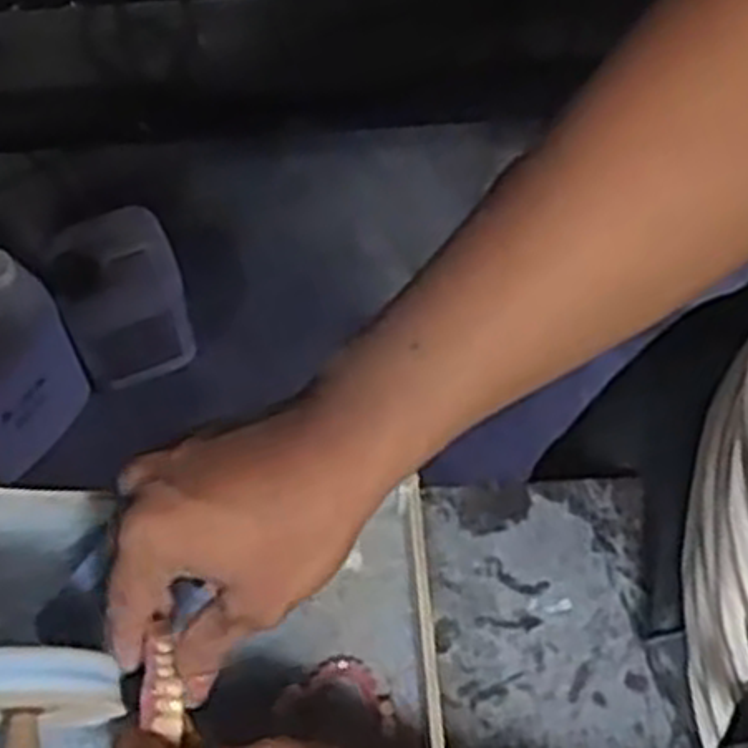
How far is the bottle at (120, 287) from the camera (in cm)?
140.4
